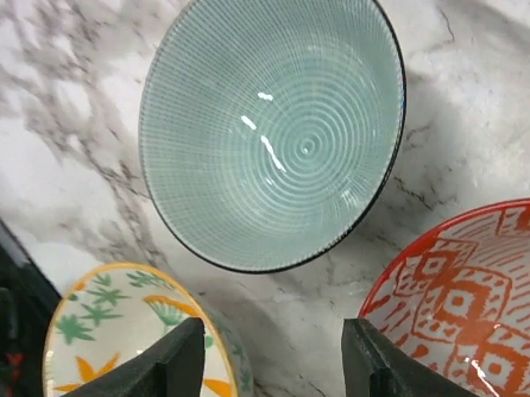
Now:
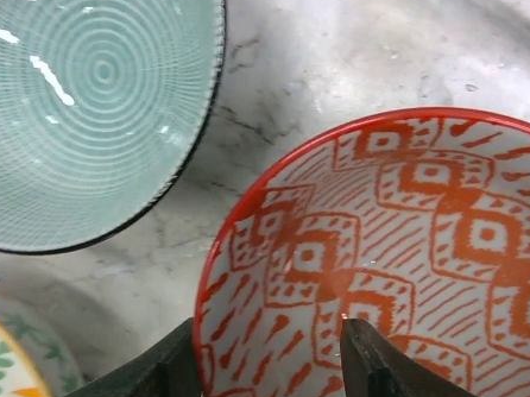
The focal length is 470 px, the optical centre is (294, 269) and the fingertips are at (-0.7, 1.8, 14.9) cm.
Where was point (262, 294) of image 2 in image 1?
[411, 322]
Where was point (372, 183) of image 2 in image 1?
[529, 253]
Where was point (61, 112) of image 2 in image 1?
[272, 173]
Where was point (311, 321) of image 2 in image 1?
[447, 358]
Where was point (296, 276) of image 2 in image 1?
[443, 316]
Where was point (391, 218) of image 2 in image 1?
out of view
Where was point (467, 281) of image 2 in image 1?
out of view
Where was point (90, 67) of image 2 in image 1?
[299, 142]
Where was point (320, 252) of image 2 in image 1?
[469, 301]
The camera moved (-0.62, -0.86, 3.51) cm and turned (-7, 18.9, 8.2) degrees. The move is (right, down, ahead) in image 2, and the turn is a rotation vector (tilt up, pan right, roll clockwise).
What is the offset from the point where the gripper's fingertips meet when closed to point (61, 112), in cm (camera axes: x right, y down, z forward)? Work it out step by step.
Match in image 1: (272, 173)
Lens distortion: small, but the point shifts too little to triangulate reliably
Depth ~ 15.9 cm
Right of the camera = (x - centre x) * depth / focal length = (61 - 294) * 15.9 / 470 = -7.9 cm
Down from the camera = (y - centre y) * depth / focal length = (112 - 269) * 15.9 / 470 = -5.3 cm
Offset = (right, down, depth) - fingertips = (-7.9, -5.3, 15.9) - (-0.7, 1.8, 14.9) = (-7.2, -7.1, 1.0) cm
If I closed now, would that point be between the fingertips? no
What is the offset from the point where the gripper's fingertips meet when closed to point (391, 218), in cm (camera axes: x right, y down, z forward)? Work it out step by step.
Match in image 1: out of view, so can't triangulate
Depth ~ 14.2 cm
Right of the camera = (x - centre x) * depth / focal length = (391 - 294) * 14.2 / 470 = 2.9 cm
Down from the camera = (y - centre y) * depth / focal length = (218 - 269) * 14.2 / 470 = -1.5 cm
Offset = (right, down, depth) - fingertips = (2.9, -1.5, 14.2) - (-0.7, 1.8, 14.9) = (3.6, -3.3, -0.7) cm
If I closed now, would that point be between the fingertips? no
